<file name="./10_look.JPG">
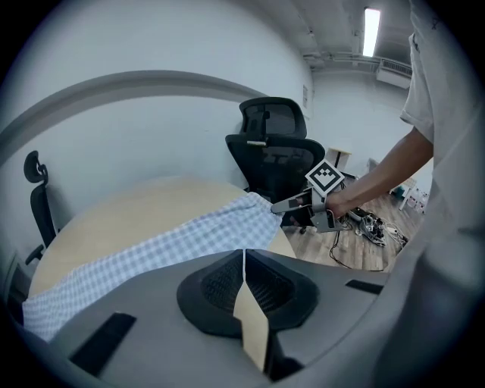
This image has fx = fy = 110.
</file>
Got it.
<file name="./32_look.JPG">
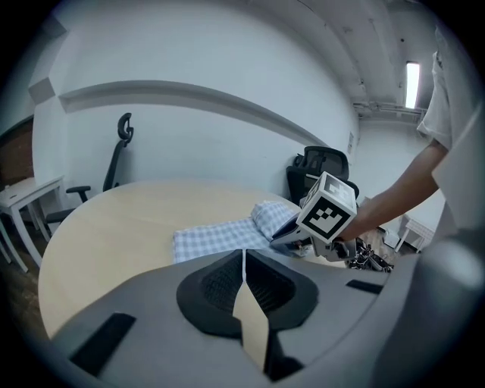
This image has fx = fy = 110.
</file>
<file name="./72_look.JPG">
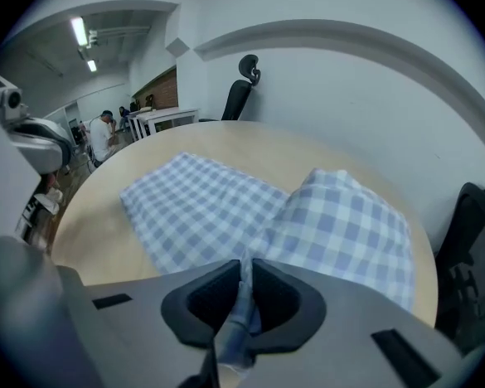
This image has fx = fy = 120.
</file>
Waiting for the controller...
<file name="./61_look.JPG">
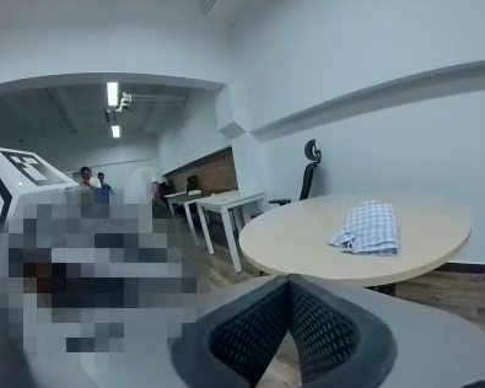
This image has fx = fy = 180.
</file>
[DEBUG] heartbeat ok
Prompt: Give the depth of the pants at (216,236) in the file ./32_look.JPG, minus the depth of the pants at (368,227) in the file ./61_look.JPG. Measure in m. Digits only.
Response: -0.17

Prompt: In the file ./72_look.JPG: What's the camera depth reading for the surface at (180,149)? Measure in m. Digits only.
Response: 0.32

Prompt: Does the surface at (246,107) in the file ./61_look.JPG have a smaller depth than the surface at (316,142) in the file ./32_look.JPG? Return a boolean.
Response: false

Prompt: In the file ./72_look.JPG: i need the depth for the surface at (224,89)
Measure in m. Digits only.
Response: 1.11

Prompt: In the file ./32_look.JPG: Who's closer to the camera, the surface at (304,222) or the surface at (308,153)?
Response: surface at (304,222)

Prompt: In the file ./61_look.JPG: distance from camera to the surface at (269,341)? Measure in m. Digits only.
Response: 0.09

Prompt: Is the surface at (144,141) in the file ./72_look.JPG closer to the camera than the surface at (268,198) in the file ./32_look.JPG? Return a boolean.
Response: true

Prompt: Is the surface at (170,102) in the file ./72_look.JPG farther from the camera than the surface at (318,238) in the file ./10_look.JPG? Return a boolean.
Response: true

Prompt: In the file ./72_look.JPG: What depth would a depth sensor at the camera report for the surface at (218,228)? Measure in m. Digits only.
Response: 0.14

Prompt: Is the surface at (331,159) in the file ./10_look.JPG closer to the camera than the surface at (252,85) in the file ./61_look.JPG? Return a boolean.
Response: false

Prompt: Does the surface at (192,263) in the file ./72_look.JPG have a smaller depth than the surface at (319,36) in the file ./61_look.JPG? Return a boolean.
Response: true

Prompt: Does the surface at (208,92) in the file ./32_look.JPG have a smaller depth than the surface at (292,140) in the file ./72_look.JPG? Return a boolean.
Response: false

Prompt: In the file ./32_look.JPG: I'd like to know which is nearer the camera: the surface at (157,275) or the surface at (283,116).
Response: surface at (157,275)

